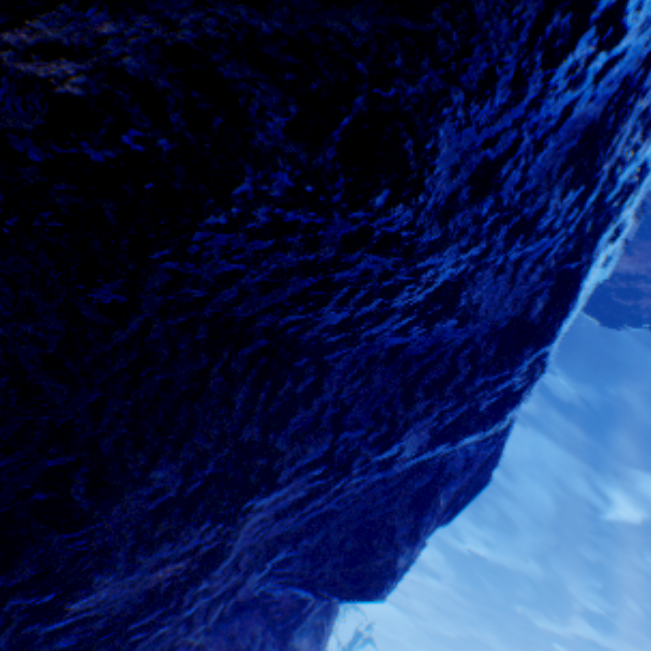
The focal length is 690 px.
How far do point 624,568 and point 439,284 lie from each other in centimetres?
2001

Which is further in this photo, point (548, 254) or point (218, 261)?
point (548, 254)

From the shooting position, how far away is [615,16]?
150cm

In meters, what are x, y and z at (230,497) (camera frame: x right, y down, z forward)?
(-0.30, 0.58, 2.38)

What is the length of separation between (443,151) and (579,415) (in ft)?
46.3

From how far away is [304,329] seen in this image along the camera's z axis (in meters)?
1.96

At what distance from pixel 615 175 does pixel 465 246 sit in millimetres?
730

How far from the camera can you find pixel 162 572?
2.45 m

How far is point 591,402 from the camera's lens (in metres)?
13.8

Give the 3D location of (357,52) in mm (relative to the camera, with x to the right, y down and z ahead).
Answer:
(71, -531, 1355)

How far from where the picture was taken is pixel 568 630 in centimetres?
2525

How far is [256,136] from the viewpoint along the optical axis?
140 centimetres

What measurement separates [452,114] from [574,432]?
14838mm

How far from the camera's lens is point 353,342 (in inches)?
84.8

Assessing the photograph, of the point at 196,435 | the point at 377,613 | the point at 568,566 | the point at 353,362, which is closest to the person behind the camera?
the point at 196,435

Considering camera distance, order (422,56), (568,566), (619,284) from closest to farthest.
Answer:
(422,56) < (619,284) < (568,566)

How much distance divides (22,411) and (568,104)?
4.88 ft

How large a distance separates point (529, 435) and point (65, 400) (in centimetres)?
1562

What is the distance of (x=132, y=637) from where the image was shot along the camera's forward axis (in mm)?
2749

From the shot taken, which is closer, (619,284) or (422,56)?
(422,56)

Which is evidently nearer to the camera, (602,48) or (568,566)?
(602,48)

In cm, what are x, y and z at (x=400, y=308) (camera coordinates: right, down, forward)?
(24, -5, 209)

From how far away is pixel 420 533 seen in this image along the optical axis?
3.71m
